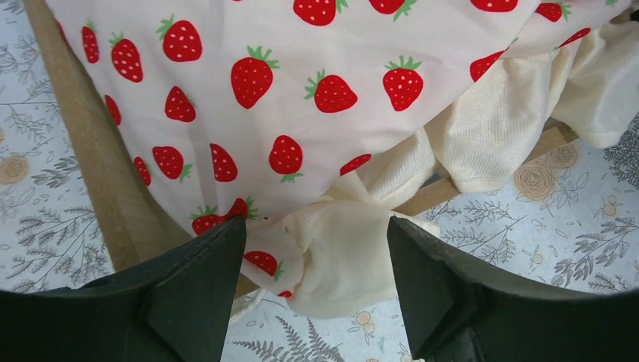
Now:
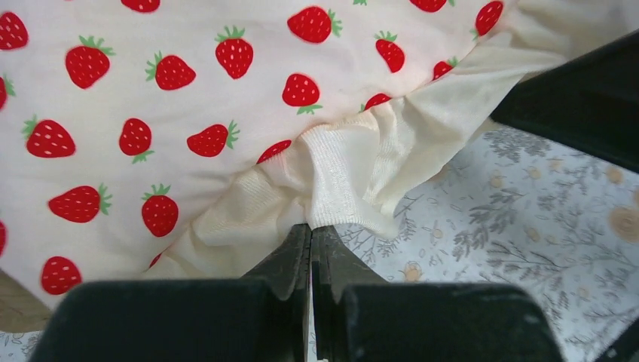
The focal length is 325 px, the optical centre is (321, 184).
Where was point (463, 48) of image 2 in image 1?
out of view
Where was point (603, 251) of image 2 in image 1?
out of view
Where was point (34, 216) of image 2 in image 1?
hidden
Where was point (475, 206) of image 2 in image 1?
[583, 233]
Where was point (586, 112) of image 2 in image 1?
out of view
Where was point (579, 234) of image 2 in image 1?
out of view
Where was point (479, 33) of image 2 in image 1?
out of view
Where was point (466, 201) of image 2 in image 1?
[573, 227]
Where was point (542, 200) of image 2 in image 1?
out of view
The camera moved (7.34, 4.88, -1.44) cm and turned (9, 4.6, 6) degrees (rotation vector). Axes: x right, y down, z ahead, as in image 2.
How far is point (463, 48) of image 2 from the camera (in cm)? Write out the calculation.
Same point in image 1: out of view, so can't triangulate
Depth ≈ 16.0 cm
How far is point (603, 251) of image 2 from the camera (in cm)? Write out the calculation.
Same point in image 1: out of view, so can't triangulate
Depth ≈ 32.4 cm
